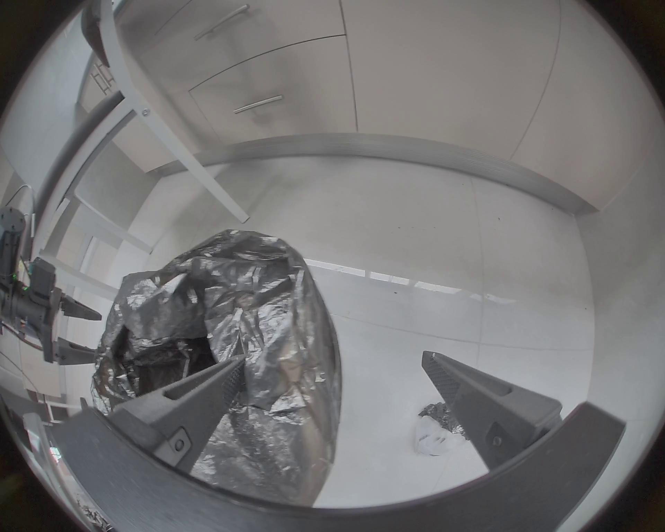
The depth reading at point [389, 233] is 0.37 m.
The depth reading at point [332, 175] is 0.47 m.
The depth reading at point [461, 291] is 0.30 m.
